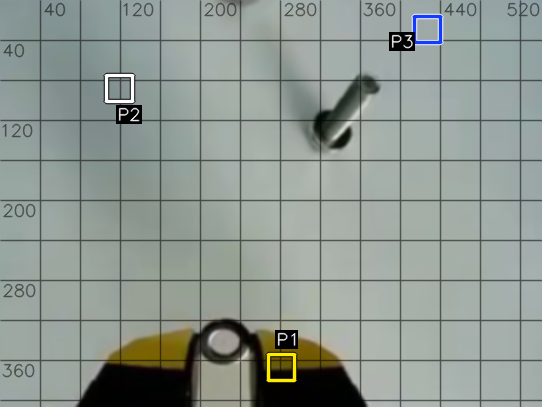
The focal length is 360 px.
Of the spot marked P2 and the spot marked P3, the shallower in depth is the spot marked P2.
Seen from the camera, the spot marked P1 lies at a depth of 9cm.
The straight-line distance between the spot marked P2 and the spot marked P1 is 15cm.
